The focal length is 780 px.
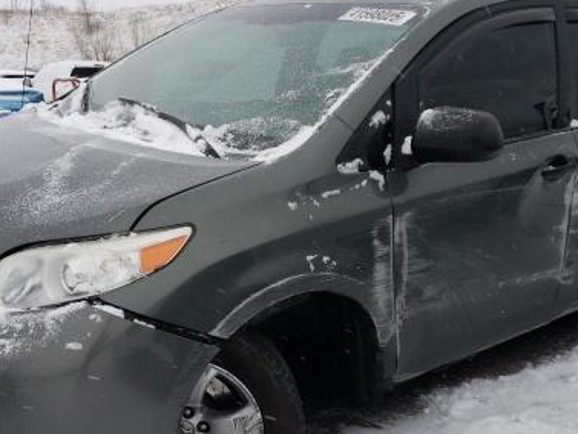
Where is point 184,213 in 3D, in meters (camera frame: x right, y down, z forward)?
(-0.29, -0.01, 2.17)

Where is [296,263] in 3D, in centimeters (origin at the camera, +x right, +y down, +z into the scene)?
(2, 14, 235)

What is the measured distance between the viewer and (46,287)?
2051 mm

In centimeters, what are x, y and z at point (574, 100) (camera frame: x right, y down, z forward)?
(125, -51, 341)

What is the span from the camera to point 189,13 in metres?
51.1

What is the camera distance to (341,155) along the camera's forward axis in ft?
8.26

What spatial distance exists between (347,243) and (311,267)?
169mm

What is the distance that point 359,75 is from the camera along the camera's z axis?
8.82 feet

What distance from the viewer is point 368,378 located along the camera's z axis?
272cm

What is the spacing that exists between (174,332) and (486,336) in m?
1.51

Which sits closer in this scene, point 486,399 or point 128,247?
point 128,247

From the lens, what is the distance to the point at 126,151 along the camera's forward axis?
2.54 m

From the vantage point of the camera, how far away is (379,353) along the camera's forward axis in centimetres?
269

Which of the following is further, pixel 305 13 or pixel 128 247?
pixel 305 13

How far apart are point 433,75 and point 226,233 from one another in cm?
108

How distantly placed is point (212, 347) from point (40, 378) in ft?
1.51

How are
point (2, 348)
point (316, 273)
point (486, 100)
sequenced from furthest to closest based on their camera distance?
point (486, 100) > point (316, 273) > point (2, 348)

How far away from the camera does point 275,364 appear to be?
237 centimetres

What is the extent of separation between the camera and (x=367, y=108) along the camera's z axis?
2.60m

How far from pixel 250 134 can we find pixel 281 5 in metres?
1.07

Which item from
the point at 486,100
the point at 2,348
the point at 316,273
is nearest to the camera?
the point at 2,348

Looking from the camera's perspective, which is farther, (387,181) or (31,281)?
(387,181)

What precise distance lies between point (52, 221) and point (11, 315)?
28cm
